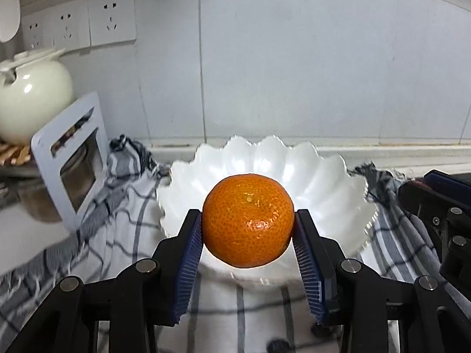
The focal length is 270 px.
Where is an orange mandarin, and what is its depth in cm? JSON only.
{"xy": [249, 220], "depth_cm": 10.4}
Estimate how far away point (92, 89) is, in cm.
42.1
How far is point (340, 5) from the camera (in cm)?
36.8
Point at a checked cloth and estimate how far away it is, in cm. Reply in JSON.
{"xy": [112, 235], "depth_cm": 32.5}
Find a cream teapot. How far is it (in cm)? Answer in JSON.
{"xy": [30, 100], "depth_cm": 27.4}
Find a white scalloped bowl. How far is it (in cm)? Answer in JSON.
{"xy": [342, 183], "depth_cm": 38.8}
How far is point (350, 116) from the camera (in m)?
0.466
